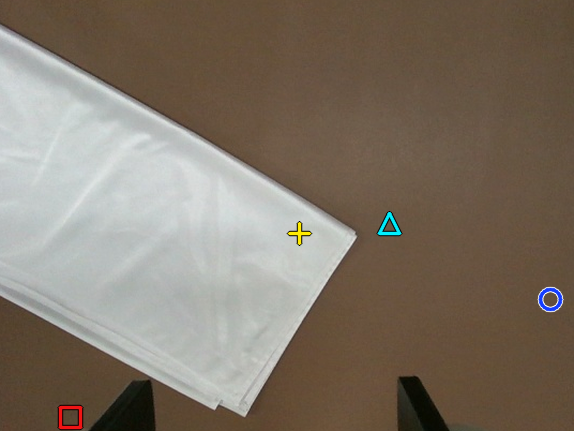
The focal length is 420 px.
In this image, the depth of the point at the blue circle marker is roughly 0.612 m.
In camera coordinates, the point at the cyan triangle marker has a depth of 0.617 m.
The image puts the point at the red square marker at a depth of 0.661 m.
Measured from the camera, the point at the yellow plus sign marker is 0.621 m away.
